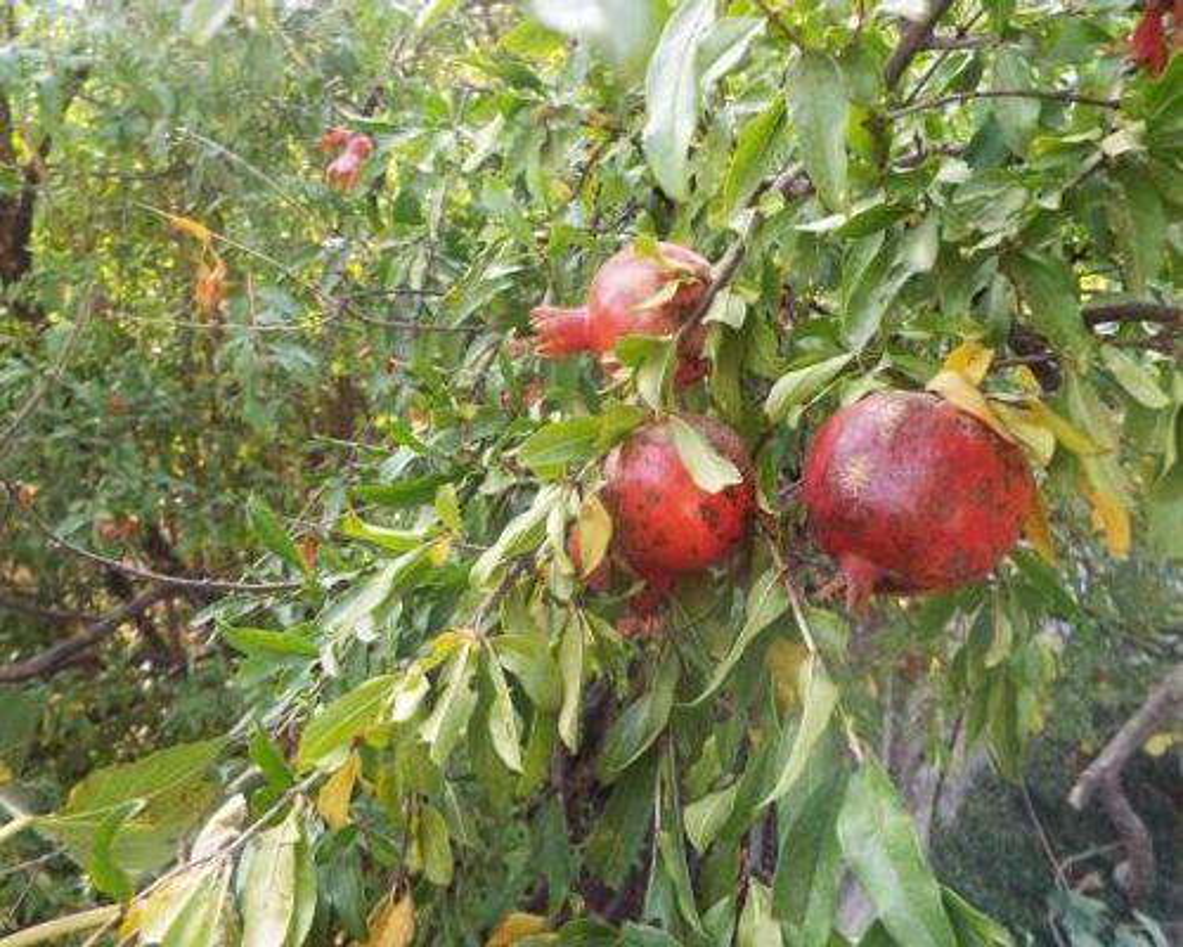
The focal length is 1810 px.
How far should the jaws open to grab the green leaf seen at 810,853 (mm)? 20 millimeters
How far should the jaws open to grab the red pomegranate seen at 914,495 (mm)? 83 millimeters
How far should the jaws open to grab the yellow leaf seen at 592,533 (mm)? 13 millimeters
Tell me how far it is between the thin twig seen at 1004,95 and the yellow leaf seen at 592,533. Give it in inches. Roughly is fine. 10 inches
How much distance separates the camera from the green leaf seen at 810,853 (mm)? 627 millimeters
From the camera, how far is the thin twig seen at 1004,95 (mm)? 726 millimeters
